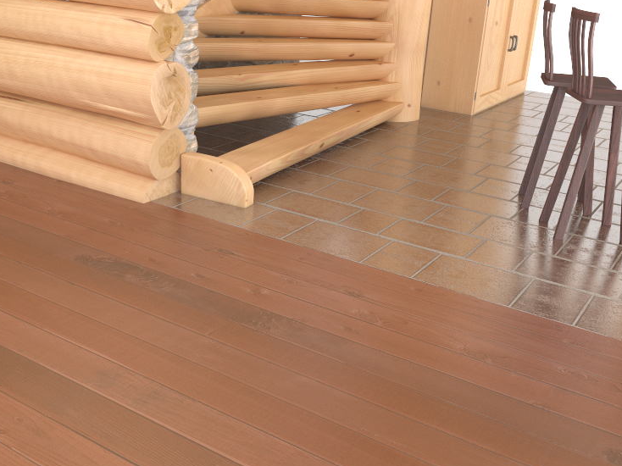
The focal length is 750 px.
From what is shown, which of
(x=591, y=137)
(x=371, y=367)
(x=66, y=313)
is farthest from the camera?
(x=591, y=137)

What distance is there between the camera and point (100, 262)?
12.7 ft

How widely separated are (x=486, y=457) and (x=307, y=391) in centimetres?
69

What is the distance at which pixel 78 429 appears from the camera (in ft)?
8.44

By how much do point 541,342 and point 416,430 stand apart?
960mm

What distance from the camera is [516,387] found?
3.03m

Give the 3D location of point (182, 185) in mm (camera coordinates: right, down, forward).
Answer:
(-852, -312, 4948)

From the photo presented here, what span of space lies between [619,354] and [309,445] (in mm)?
1546

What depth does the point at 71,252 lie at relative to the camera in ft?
13.0

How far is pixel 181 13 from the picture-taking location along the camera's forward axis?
4.66 meters

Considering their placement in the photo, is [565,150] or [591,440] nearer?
[591,440]

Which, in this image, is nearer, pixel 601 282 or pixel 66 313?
pixel 66 313

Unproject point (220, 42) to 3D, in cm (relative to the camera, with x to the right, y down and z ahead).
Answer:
(-77, -162, 637)

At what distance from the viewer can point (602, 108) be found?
4371 mm

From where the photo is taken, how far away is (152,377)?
2.90m

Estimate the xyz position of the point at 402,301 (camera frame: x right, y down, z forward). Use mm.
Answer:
(441, 331, 3680)

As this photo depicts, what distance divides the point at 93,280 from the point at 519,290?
215 cm

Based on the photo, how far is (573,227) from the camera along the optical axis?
4.83m

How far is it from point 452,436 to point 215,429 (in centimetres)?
84

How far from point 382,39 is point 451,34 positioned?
96cm

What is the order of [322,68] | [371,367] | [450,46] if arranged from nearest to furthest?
[371,367] < [322,68] < [450,46]

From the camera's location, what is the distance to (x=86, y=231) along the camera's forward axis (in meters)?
4.24

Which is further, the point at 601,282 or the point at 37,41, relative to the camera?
the point at 37,41
